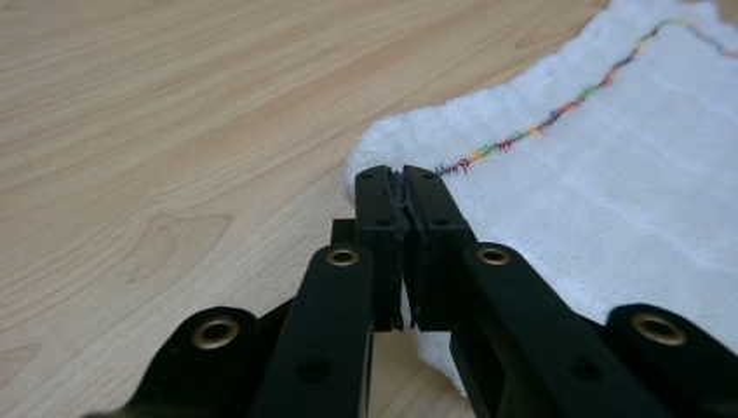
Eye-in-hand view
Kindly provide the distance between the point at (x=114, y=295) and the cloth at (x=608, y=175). About 19.7 centimetres.
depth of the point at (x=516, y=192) About 15.4 centimetres.
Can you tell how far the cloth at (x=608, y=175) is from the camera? About 16.3 centimetres.
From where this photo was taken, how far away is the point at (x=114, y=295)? About 12.3 centimetres.
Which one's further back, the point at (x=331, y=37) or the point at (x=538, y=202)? The point at (x=331, y=37).
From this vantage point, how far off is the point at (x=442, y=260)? About 8.4 centimetres.
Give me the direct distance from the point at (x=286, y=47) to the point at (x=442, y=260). About 15.5 centimetres.
